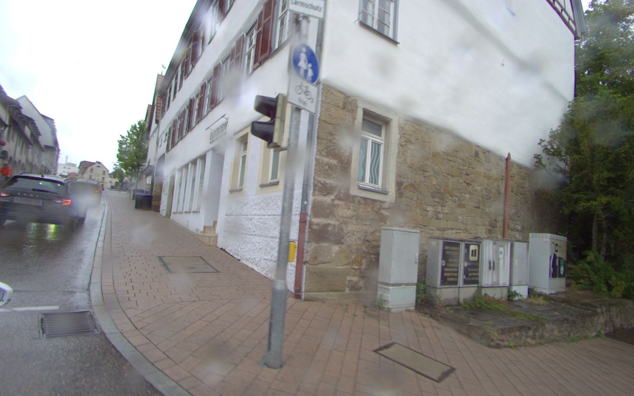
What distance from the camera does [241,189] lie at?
8.35m

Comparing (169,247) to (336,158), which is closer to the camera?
(336,158)

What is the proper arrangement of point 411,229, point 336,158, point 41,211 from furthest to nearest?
point 41,211, point 411,229, point 336,158

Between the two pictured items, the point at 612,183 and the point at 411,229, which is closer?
the point at 411,229

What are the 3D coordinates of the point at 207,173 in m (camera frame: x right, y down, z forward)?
(-3.86, -1.11, 11.39)

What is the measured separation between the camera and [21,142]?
4582cm

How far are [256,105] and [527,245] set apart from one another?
8296 mm

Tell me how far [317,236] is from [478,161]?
5637 millimetres

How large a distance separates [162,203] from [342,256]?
16.7 meters

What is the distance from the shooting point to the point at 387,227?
21.8 ft

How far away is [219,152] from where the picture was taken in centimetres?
1112

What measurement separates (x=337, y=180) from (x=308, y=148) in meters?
0.78

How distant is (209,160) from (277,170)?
16.6ft

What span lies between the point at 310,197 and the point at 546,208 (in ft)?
33.0

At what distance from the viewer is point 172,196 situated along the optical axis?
712 inches

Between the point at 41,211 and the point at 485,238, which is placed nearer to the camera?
the point at 485,238

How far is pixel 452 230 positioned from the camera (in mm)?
8056

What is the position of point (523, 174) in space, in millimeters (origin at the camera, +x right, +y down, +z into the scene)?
(6550, -996, 10401)

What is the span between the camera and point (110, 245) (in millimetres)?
8140

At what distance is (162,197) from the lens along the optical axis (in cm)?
1950

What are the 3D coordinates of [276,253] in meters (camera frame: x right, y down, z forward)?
(-0.83, 0.89, 6.44)

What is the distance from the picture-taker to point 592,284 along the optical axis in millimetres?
9694

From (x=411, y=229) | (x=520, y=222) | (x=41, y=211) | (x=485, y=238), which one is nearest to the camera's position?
(x=411, y=229)
